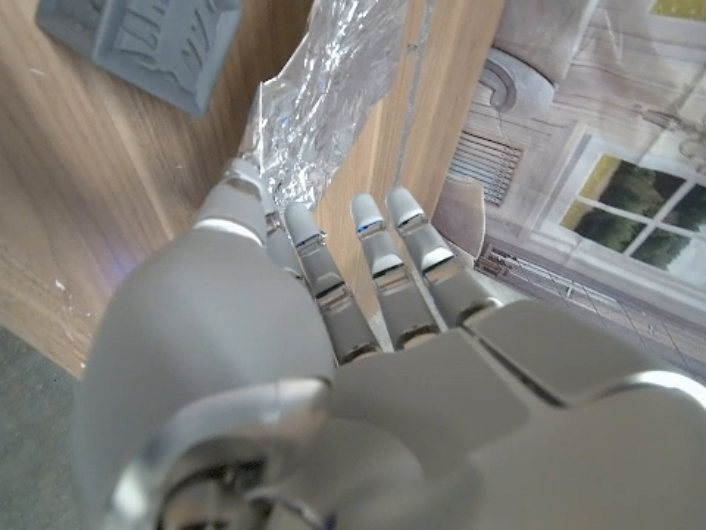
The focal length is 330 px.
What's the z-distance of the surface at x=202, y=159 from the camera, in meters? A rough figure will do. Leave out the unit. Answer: 0.24
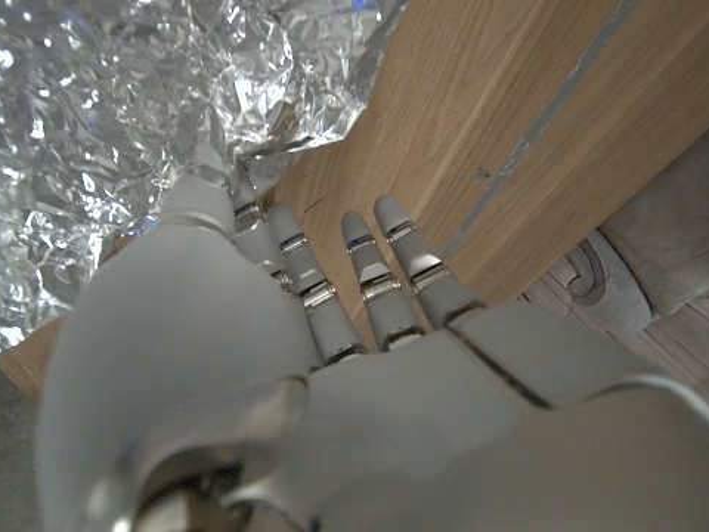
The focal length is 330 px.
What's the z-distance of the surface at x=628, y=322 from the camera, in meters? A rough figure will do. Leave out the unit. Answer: 0.53
